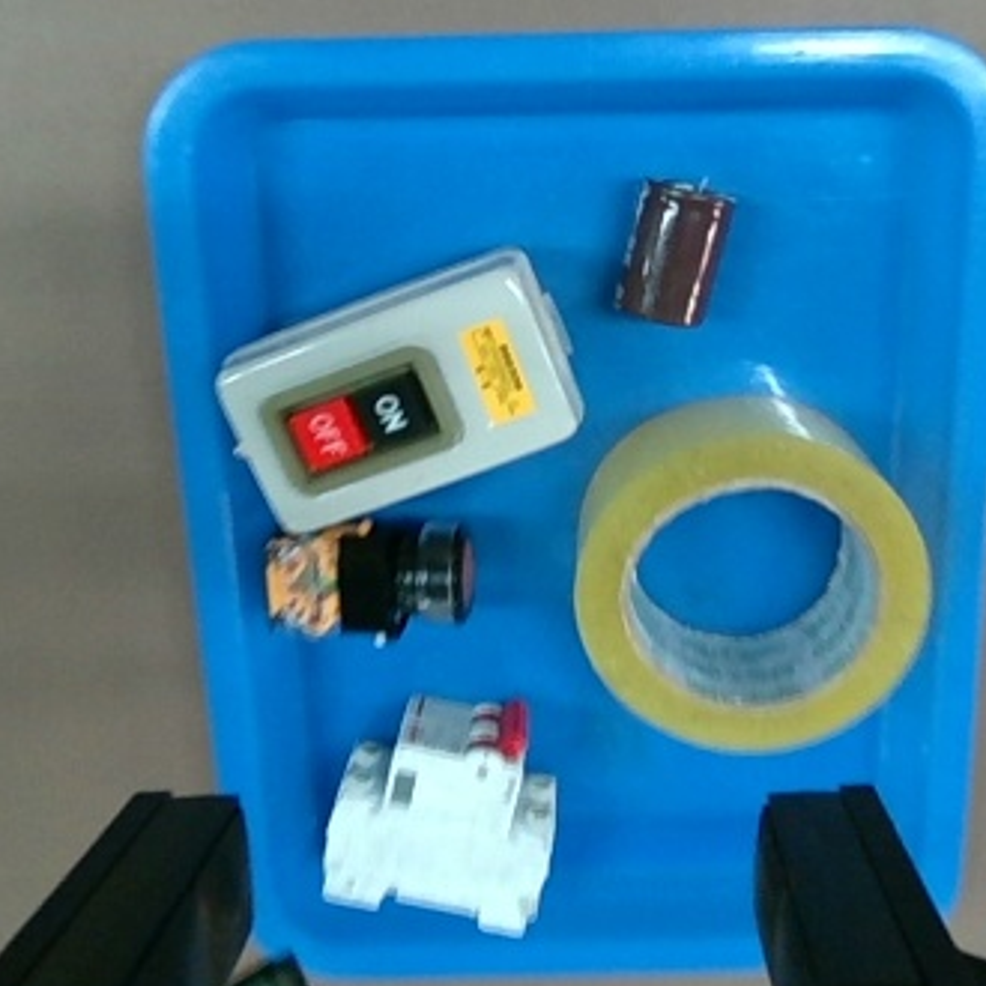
I need the width of the tape at <778, 688>. Measure in inches. Number only.
4.4
Measure the straight-line distance from the blue tray at <324, 171> to the tape at <778, 688>. Measure in inches. Number only.
8.9
